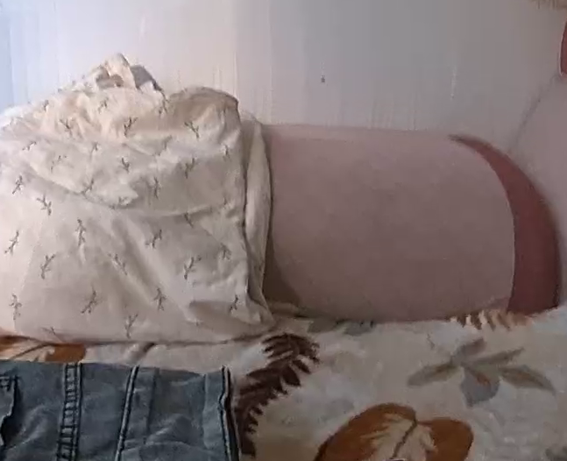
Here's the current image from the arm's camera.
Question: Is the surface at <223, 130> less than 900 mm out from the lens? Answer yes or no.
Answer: Yes

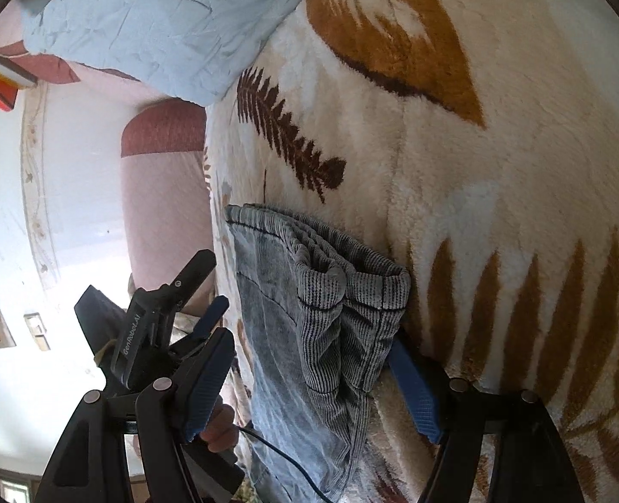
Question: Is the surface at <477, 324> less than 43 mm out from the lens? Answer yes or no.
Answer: No

